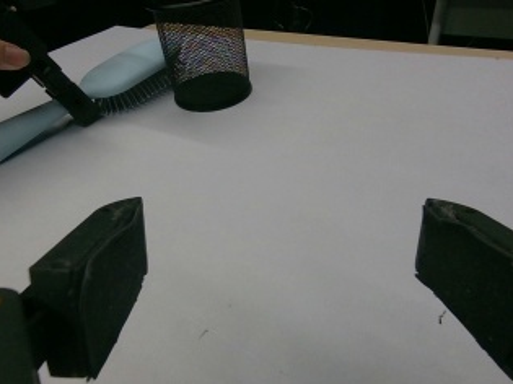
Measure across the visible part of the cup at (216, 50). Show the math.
Actual size ≈ 7.6 cm
Edge pixels: (164, 58), (245, 46)
Apparent size = sqrt((245 - 164)^2 + (58 - 46)^2) = 82 px
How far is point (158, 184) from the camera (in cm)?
26.9
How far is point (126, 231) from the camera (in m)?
0.078
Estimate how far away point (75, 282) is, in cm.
6.2
